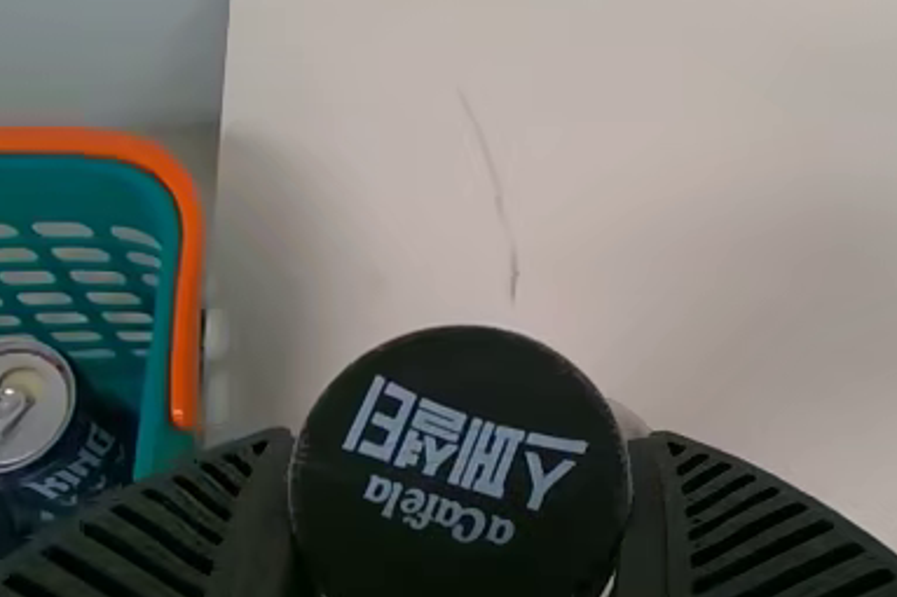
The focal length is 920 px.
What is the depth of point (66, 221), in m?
0.388
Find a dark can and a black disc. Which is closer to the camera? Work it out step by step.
Dark can: pixel (15, 417), depth ≈ 34.3 cm
Black disc: pixel (457, 471), depth ≈ 10.5 cm
Depths: 10.5 < 34.3
Closer to the camera: black disc
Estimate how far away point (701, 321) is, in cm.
38.0
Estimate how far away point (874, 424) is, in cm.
36.6
